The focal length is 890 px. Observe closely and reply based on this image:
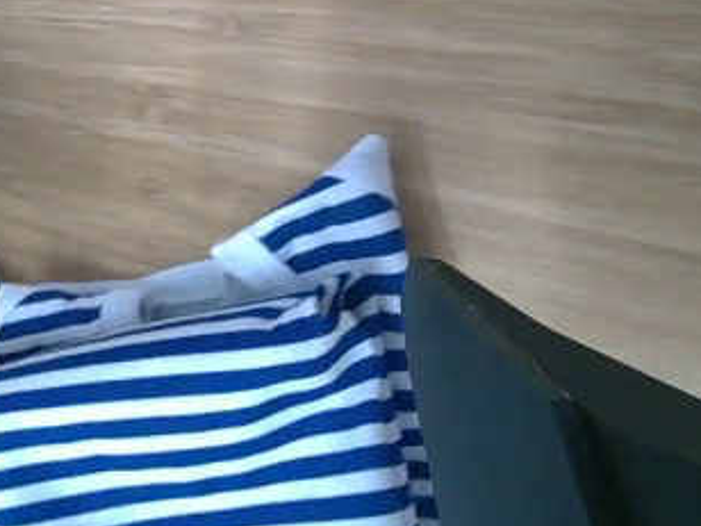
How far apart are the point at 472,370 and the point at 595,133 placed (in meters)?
0.088

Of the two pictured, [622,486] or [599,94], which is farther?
[599,94]

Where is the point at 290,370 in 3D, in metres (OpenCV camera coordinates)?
(-0.014, 0.024, 0.209)

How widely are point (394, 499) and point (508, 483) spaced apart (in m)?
0.105

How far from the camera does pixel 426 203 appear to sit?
8.24 inches

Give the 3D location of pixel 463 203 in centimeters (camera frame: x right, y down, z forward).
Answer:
(2.4, -1.4, 20.5)

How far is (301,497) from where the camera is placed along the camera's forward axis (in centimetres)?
21.1

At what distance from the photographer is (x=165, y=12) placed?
240 millimetres

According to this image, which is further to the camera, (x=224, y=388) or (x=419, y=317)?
(x=224, y=388)

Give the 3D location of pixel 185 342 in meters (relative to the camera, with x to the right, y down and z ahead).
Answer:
(-0.041, 0.019, 0.218)

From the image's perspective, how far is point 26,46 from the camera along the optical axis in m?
0.272

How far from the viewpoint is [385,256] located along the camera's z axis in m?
0.207

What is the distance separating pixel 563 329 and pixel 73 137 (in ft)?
0.512

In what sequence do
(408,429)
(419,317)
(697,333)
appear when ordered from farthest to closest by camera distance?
(408,429)
(697,333)
(419,317)

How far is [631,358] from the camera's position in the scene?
0.630 feet

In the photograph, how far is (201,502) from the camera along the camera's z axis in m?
0.223

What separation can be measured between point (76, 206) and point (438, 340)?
0.174m

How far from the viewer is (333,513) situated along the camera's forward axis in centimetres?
20.8

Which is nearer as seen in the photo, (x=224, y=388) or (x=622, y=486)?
(x=622, y=486)

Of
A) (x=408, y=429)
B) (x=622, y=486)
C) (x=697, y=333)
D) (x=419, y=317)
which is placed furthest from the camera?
(x=408, y=429)

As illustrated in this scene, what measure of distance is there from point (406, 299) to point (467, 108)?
0.210 feet

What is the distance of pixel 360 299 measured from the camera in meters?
0.212
